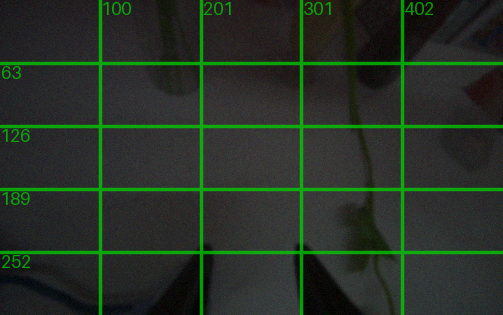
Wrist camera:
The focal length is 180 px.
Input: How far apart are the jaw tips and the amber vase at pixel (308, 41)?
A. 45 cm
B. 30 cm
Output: B
